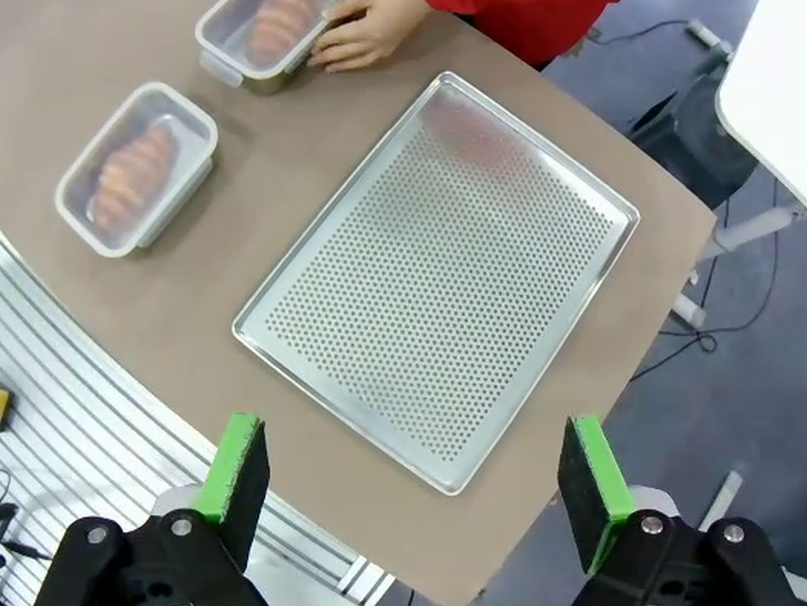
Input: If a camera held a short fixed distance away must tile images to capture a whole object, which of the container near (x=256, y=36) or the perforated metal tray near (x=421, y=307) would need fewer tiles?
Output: the container
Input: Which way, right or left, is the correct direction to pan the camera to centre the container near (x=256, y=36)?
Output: left
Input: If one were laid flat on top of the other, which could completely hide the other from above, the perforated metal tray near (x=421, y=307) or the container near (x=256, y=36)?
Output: the perforated metal tray
